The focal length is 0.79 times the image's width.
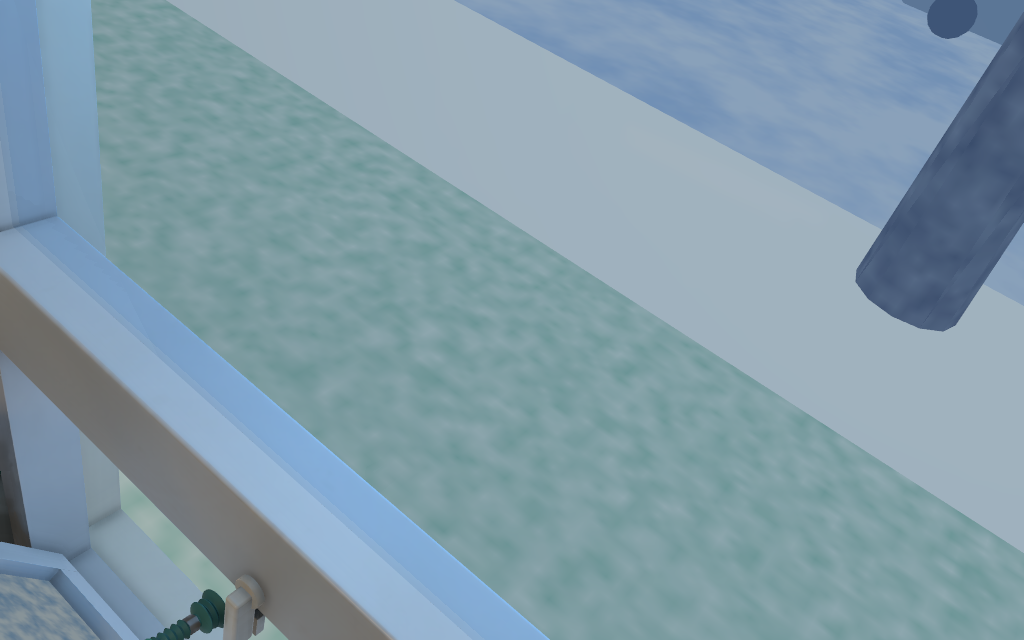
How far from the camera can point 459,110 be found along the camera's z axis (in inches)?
220.10

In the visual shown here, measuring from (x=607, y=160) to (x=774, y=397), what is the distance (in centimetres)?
225.3

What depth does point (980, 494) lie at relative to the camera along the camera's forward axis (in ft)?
12.56

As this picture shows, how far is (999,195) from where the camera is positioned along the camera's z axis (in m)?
4.40

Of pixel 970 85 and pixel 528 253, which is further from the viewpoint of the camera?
pixel 970 85

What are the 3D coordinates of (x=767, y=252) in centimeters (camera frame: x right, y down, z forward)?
(162.1, -42.8, 515.1)

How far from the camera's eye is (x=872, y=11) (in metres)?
12.24

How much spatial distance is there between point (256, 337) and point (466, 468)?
105.8cm

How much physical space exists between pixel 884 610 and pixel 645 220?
266.3 centimetres

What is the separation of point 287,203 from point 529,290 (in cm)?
133.6

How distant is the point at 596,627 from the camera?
2757 millimetres

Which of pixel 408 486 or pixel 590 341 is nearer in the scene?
pixel 408 486

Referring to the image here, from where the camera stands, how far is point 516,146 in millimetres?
5390

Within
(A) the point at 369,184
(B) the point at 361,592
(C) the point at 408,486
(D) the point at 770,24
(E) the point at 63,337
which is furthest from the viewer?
(D) the point at 770,24

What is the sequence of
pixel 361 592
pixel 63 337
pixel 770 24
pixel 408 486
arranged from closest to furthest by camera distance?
pixel 361 592
pixel 63 337
pixel 408 486
pixel 770 24

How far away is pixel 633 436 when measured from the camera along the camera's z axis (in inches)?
139.12

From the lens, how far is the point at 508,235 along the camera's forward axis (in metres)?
4.53

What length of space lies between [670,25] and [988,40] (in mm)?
7090

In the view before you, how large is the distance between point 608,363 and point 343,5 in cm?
423.3

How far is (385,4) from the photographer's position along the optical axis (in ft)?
22.33

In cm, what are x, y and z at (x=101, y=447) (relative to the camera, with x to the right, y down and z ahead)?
(-34.5, 10.7, 68.3)

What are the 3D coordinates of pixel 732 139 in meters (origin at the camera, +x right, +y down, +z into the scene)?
(1.842, -1.508, 6.781)
